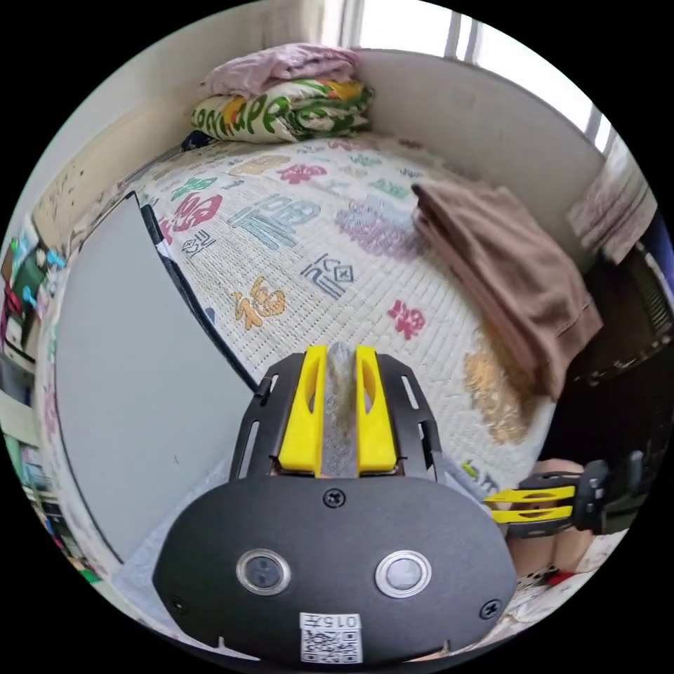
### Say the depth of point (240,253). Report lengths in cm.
31

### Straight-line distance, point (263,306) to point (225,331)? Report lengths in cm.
7

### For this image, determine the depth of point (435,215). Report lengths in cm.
31

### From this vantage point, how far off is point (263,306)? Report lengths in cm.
27

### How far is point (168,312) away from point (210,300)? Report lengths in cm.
7

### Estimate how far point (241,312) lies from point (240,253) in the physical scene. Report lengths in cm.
13

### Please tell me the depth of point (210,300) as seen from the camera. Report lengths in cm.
27

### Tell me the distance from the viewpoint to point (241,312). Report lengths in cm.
27

